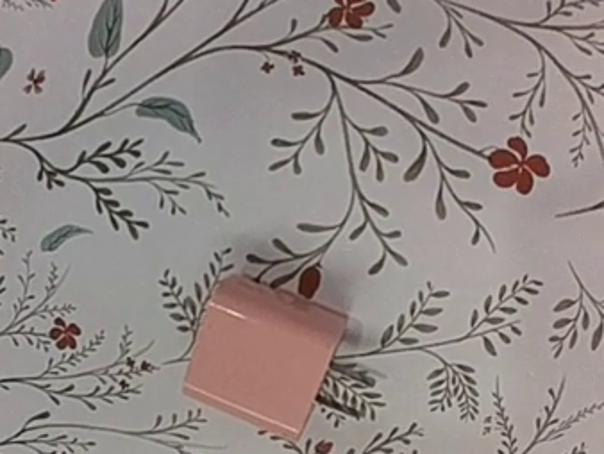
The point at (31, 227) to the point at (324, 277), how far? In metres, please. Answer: Roughly 0.119 metres
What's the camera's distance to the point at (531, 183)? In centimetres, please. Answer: Roughly 19.0 centimetres
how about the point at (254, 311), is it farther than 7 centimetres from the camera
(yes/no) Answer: Yes
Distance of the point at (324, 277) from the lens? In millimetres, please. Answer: Roughly 206 millimetres
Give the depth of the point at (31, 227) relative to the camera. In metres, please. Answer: Roughly 0.229 metres
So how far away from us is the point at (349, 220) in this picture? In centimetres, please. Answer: Roughly 20.3 centimetres
